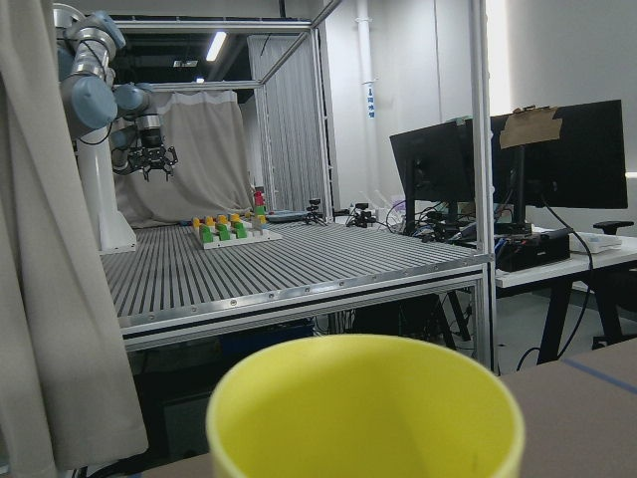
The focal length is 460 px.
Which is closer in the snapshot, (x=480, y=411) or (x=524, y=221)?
(x=480, y=411)

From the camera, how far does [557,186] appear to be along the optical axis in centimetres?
146.2

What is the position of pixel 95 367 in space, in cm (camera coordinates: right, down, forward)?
(-38.7, 21.8, 79.9)

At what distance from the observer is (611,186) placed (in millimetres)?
1289

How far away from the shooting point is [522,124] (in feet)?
4.705

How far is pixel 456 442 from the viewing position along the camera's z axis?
129 millimetres

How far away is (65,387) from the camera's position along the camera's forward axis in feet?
2.577

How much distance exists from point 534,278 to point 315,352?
1202 millimetres

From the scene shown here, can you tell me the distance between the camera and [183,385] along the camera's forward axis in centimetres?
121.9

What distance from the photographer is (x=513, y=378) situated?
0.429 metres

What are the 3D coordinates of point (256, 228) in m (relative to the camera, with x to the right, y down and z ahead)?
(-0.247, -0.052, 1.822)

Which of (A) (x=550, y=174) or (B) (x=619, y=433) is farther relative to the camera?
(A) (x=550, y=174)

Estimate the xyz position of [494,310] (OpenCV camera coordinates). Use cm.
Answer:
(43.8, 17.2, 116.0)

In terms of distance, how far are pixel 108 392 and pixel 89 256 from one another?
0.791 ft

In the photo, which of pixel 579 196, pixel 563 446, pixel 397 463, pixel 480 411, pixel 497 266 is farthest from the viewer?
pixel 579 196

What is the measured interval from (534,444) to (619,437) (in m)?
0.061

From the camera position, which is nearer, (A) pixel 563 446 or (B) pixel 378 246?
(A) pixel 563 446

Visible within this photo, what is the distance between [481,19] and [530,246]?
0.596 meters

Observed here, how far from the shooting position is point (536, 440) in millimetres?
336

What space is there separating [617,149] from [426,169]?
811mm

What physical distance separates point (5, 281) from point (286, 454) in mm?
771

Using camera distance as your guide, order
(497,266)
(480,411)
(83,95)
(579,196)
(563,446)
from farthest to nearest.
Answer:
(579,196) → (497,266) → (83,95) → (563,446) → (480,411)

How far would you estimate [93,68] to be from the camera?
1.221m
